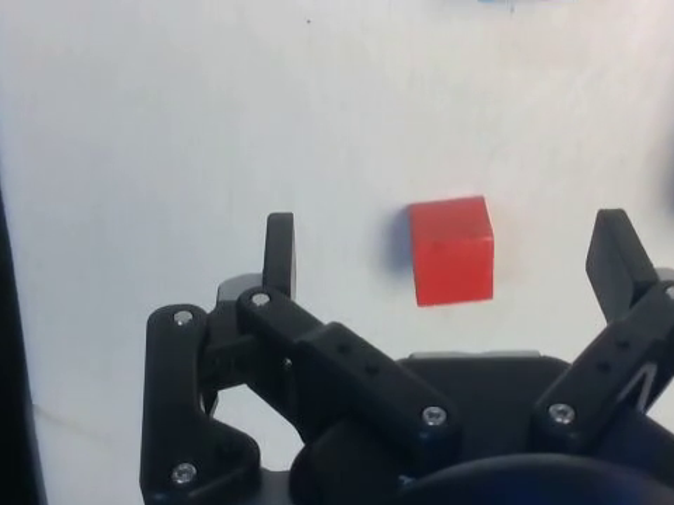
To grasp the red cube near [451, 230], the gripper must open about 4.9 cm.
The camera is separated from the red cube near [451, 230] by 53.2 cm.
